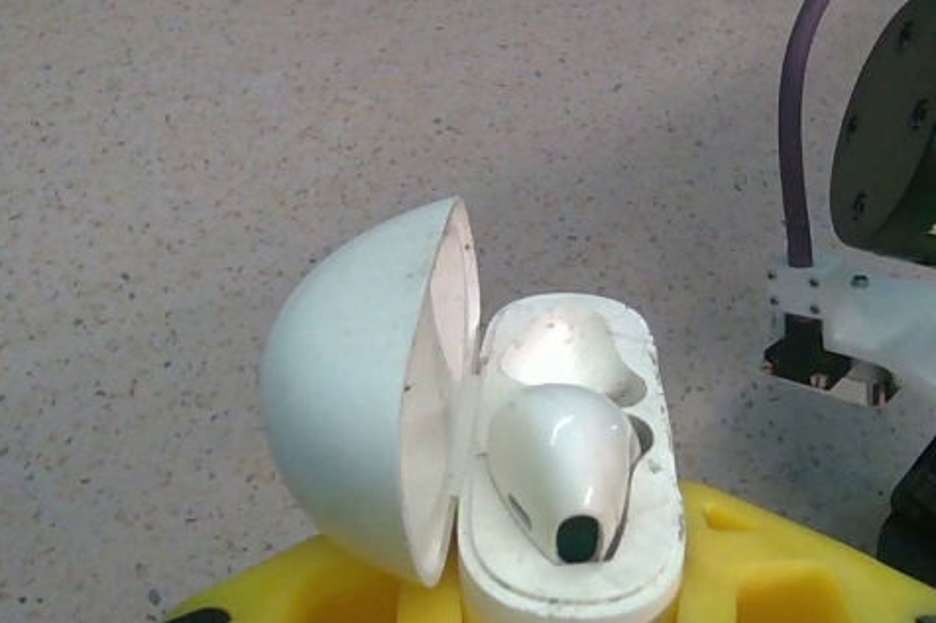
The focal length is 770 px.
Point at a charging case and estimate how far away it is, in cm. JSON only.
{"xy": [386, 388], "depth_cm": 6.1}
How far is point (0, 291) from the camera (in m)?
0.323
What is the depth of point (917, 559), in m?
0.225
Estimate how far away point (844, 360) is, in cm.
24.0
